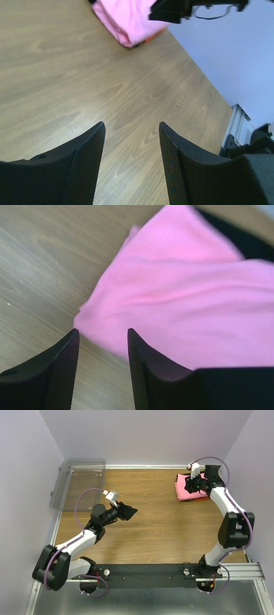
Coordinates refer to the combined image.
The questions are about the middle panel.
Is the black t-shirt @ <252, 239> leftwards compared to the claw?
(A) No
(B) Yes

A

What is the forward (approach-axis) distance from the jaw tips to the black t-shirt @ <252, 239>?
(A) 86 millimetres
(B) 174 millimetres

B

